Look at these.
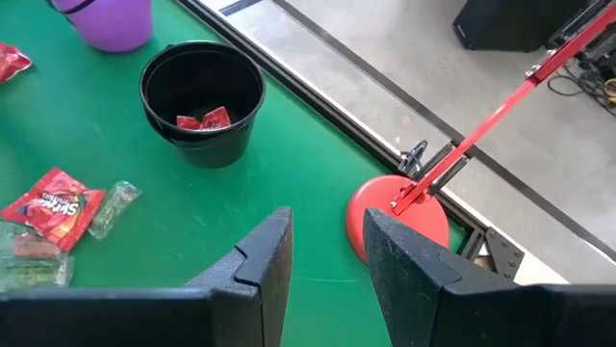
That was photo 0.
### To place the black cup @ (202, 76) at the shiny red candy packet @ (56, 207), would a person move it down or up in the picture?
down

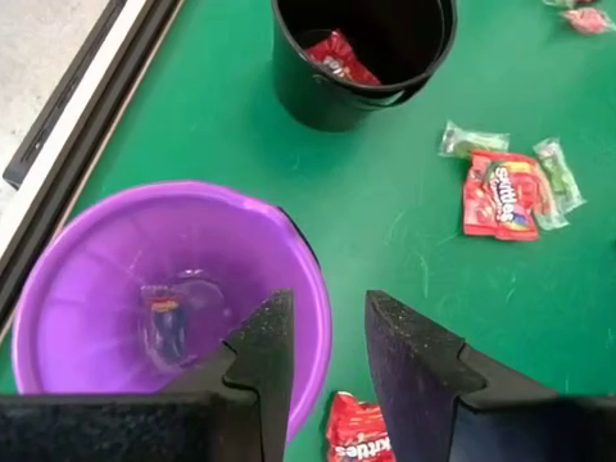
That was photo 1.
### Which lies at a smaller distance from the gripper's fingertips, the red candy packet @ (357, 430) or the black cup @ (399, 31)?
the red candy packet

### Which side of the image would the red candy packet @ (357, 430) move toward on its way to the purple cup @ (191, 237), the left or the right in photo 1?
left

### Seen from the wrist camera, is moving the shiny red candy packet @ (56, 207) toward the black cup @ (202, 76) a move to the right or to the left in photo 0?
right

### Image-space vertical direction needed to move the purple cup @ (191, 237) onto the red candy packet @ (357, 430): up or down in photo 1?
down

